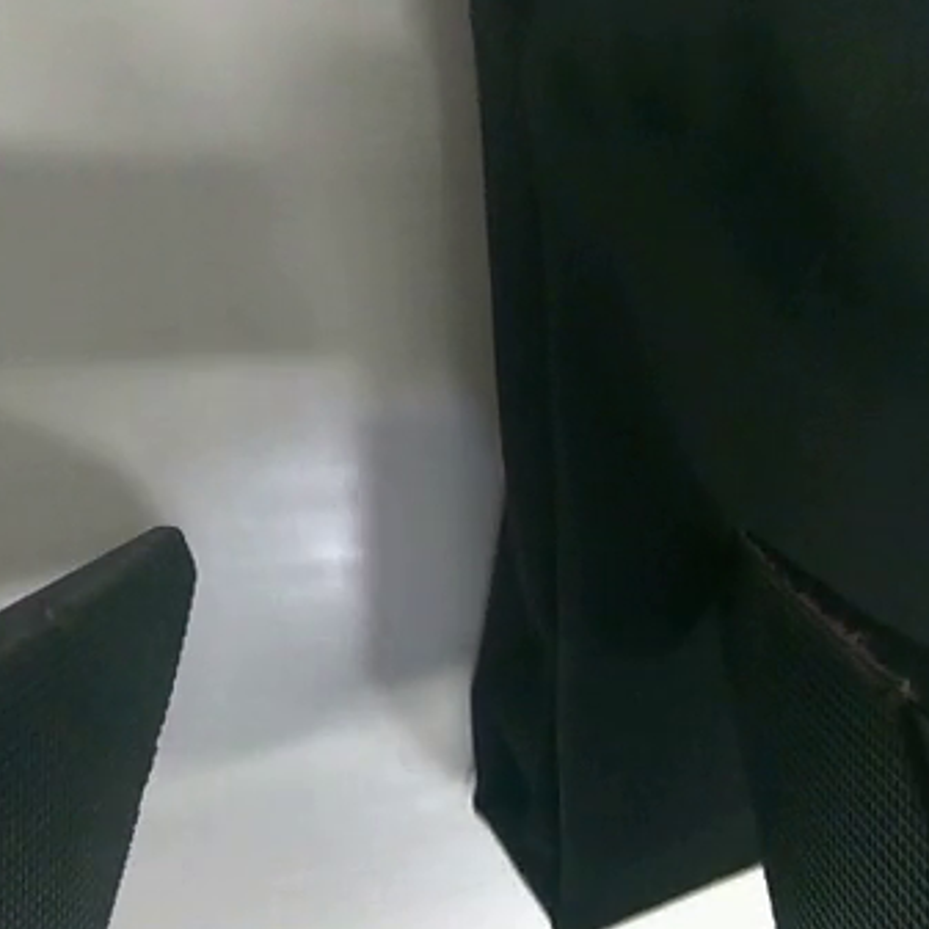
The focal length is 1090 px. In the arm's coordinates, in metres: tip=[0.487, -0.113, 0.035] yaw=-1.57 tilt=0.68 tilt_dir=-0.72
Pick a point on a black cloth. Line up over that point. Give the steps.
Black cloth: at (927, 139)
Spot straight below the gripper: (398, 500)
Error right in the image ≈ 0.083 m
Error up in the image ≈ 0.050 m
Image right, in the arm's axes = (cos(yaw), sin(yaw)) = (cos(-1.57), sin(-1.57)) = (0.001, -1.000)
Image up, in the arm's axes = (-sin(yaw), cos(yaw)) = (1.000, 0.001)
Move = error right · image right + error up · image up = 0.083 · (0.001, -1.000) + 0.050 · (1.000, 0.001) = (0.050, -0.083) m
New position = tip + move = (0.487, -0.113) + (0.050, -0.083) = (0.537, -0.196) m
Distance to move = √(0.050² + (-0.083)²) = 0.097 m
Lined up to begin with (within 0.02 m)? 0.097 ≥ 0.02, so no
